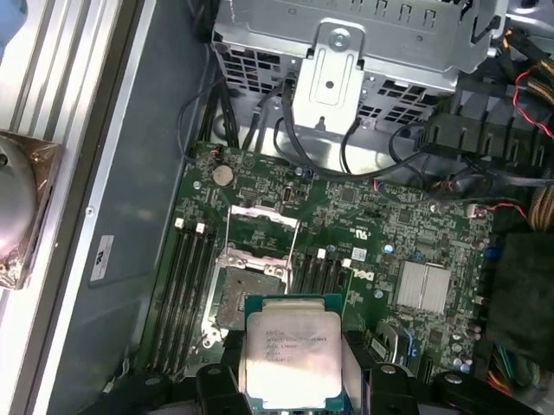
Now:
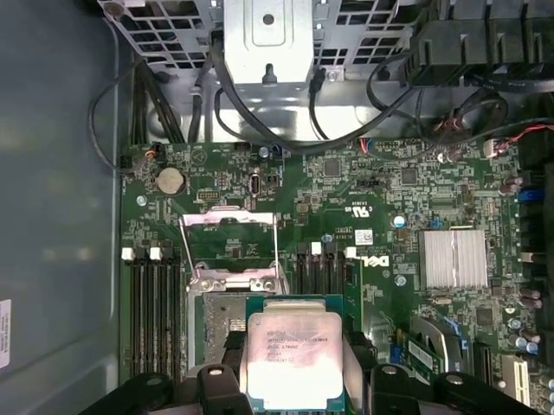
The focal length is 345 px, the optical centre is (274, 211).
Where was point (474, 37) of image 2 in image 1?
[472, 132]
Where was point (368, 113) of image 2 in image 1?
[385, 160]
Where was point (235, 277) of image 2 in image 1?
[254, 260]
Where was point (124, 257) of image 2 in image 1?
[176, 224]
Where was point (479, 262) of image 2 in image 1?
[441, 295]
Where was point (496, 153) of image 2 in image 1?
[475, 215]
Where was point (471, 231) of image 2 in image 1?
[441, 269]
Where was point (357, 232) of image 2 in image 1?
[354, 249]
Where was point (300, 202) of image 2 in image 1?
[317, 216]
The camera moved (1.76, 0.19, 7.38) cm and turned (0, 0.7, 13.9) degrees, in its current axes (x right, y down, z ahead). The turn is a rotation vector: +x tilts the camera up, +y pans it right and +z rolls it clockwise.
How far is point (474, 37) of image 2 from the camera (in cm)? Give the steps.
In image 1: (472, 132)
Lens distortion: small
Corrected for the turn = (472, 132) rotated by (0, -0.7, -13.9) degrees = (442, 88)
Shift in y = 88 - 37 = 51 px
Pixels from centre = 88 - 211 = -123 px
Depth = (focal length × move down - pixels from centre × move ahead) / shift = (345 × 0.19 - (-123) × 7.38) / 51 = (65.55 - (-907.74)) / 51 = 973.29 / 51 = 19.1 cm
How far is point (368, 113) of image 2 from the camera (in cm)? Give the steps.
In image 1: (385, 160)
Lens distortion: small
Corrected for the turn = (385, 160) rotated by (0, -0.7, -13.9) degrees = (365, 136)
Shift in y = 136 - 113 = 23 px
Pixels from centre = 136 - 211 = -75 px
Depth = (focal length × move down - pixels from centre × move ahead) / shift = (345 × 0.19 - (-75) × 7.38) / 23 = (65.55 - (-553.5)) / 23 = 619.05 / 23 = 26.9 cm
